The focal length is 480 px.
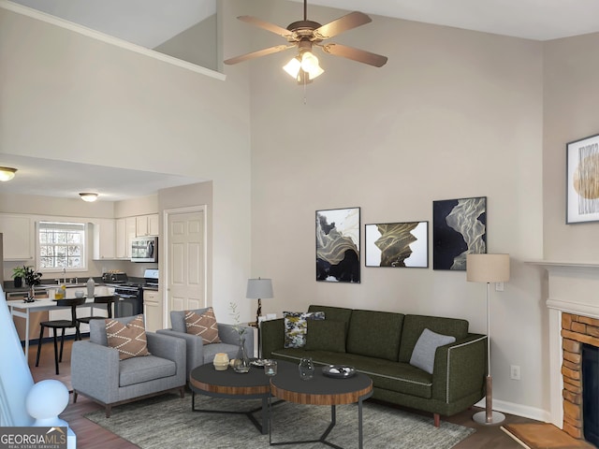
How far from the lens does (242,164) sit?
6.59 metres

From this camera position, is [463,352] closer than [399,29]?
Yes

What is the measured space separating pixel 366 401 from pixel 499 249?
192 centimetres

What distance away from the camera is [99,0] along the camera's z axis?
655 cm

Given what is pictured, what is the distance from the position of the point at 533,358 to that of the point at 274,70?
15.1 feet

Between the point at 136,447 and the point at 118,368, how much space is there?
2.80 ft

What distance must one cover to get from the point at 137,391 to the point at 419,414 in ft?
8.33

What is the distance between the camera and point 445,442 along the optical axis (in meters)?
3.61

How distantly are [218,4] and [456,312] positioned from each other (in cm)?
504

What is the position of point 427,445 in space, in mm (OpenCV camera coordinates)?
(954, 1654, 3557)

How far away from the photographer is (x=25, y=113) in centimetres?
449

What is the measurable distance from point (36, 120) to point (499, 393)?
5065 millimetres

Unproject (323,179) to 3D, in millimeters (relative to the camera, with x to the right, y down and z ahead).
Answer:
(295, -561, 5887)

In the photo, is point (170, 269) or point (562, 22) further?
point (170, 269)

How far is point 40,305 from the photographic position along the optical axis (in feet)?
18.7

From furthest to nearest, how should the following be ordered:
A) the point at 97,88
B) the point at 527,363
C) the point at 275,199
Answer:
the point at 275,199, the point at 97,88, the point at 527,363

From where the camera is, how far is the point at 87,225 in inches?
347

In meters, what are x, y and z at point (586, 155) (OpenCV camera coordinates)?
(2.17, -0.52, 3.59)

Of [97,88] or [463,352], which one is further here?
[97,88]

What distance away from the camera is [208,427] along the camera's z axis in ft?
12.9

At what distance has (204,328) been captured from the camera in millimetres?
5168

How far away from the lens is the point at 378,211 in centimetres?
534

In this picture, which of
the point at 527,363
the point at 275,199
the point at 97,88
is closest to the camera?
the point at 527,363
